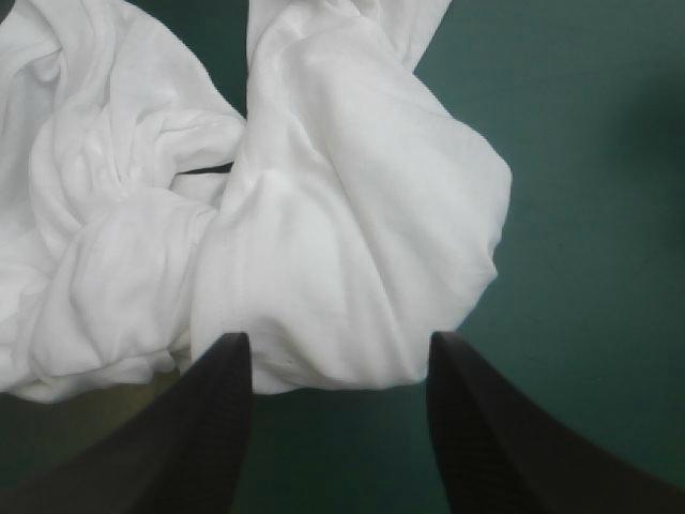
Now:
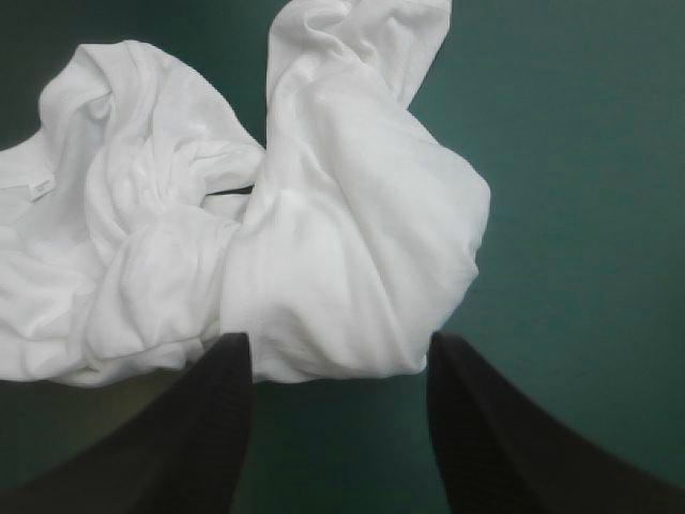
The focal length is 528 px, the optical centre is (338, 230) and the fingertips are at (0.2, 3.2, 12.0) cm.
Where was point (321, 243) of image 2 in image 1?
[312, 238]
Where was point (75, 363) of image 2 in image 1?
[23, 378]
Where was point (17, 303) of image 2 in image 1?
out of view
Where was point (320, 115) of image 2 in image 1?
[311, 80]
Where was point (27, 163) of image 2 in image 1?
out of view
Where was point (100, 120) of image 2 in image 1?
[48, 83]
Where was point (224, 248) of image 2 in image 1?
[197, 243]
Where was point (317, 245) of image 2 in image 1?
[307, 240]
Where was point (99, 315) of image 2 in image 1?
[47, 324]
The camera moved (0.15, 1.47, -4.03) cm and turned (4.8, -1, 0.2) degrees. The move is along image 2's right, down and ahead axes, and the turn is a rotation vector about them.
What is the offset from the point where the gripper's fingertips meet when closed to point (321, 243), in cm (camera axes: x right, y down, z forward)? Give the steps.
In image 1: (312, 238)
Lens distortion: small
Without the rotation = (312, 238) rotated by (-4.8, 1, -0.2) degrees = (321, 282)
Parallax in y = 282 - 243 = 39 px
Pixels from centre = 282 - 230 = 52 px
Depth = (focal length × move down - pixels from centre × move ahead) / parallax = (528 × 1.47 - 52 × (-4.03)) / 39 = (776.16 - (-209.56)) / 39 = 985.72 / 39 = 25.3 cm
Right of the camera = (x - centre x) × depth / focal length = (321 - 338) × 25.3 / 528 = -0.8 cm
Down from the camera = (y - centre y) × depth / focal length = (243 - 230) × 25.3 / 528 = 0.6 cm
Offset = (right, down, depth) - fingertips = (-0.8, 0.6, 25.3) - (0.2, 3.2, 12.0) = (-1.0, -2.6, 13.3) cm
Is that point where the fingertips would close? no
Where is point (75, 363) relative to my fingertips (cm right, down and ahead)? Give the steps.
In image 1: (23, 378)
Lens distortion: small
Without the rotation = (23, 378) rotated by (-4.8, 1, -0.2) degrees = (28, 426)
Parallax in y = 426 - 363 = 63 px
Pixels from centre = 426 - 230 = 196 px
Depth = (focal length × move down - pixels from centre × move ahead) / parallax = (528 × 1.47 - 196 × (-4.03)) / 63 = (776.16 - (-789.88)) / 63 = 1566.04 / 63 = 24.9 cm
Right of the camera ≈ -12.2 cm
Down from the camera ≈ 6.2 cm
Offset = (right, down, depth) - fingertips = (-12.2, 6.2, 24.9) - (0.2, 3.2, 12.0) = (-12.4, 3.0, 12.9) cm
Is that point where the fingertips would close? no
